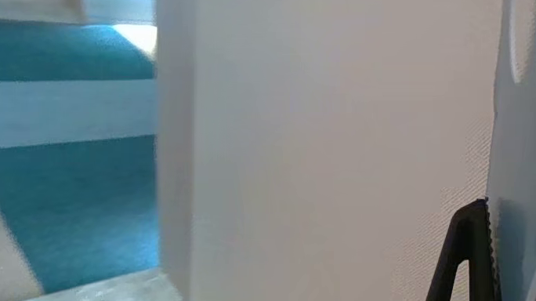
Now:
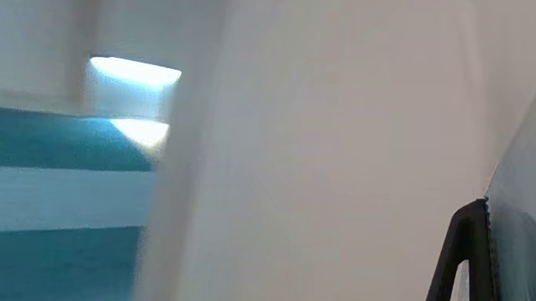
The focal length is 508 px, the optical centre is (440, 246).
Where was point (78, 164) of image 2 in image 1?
[85, 74]
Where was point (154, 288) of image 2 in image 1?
[173, 190]
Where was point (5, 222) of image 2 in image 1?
[27, 137]
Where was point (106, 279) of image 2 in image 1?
[130, 187]
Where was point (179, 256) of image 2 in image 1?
[189, 156]
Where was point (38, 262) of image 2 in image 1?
[65, 174]
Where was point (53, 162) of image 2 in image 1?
[61, 74]
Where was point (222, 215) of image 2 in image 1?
[220, 110]
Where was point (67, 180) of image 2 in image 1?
[77, 92]
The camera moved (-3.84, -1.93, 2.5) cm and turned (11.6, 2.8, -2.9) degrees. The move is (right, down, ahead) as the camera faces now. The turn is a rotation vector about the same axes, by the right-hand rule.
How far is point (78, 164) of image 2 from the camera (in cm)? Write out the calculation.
Match in image 1: (85, 74)
Lens distortion: small
With the camera's turn undone = (85, 74) rotated by (-11.6, -2.8, 2.9) degrees = (73, 161)
Shift in x = 73 - 78 = -5 px, too small to triangulate
Depth by eye: about 202.6 cm
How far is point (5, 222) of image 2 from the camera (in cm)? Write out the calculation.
Match in image 1: (27, 137)
Lens distortion: small
With the camera's turn undone = (27, 137) rotated by (-11.6, -2.8, 2.9) degrees = (0, 218)
Shift in x = 0 - 5 = -5 px, too small to triangulate
Depth by eye: about 156.1 cm
